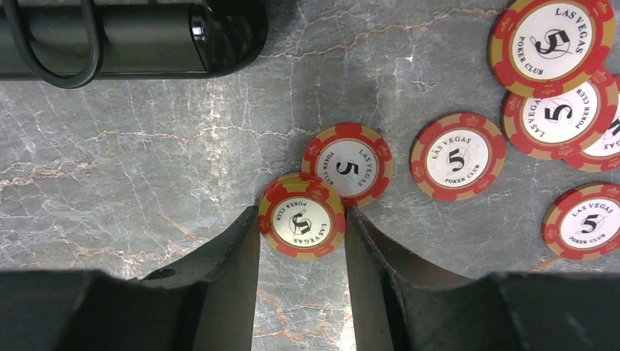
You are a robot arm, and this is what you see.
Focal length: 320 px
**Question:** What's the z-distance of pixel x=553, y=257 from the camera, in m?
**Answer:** 0.158 metres.

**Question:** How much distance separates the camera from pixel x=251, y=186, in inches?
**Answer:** 5.9 inches.

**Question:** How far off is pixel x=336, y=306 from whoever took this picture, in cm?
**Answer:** 17.4 centimetres.

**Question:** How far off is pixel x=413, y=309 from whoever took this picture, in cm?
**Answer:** 5.1 centimetres.

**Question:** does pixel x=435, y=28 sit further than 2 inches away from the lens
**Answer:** Yes.

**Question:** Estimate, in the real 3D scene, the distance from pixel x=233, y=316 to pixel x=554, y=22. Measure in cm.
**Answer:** 14.4 centimetres.

